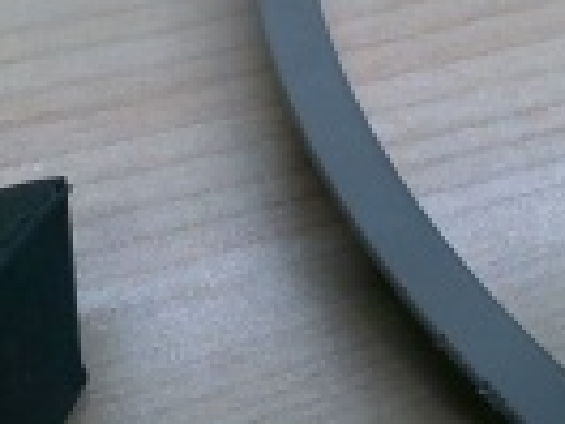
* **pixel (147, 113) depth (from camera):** 123 mm
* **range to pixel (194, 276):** 112 mm
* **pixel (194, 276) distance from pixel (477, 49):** 54 mm
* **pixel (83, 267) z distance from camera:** 112 mm
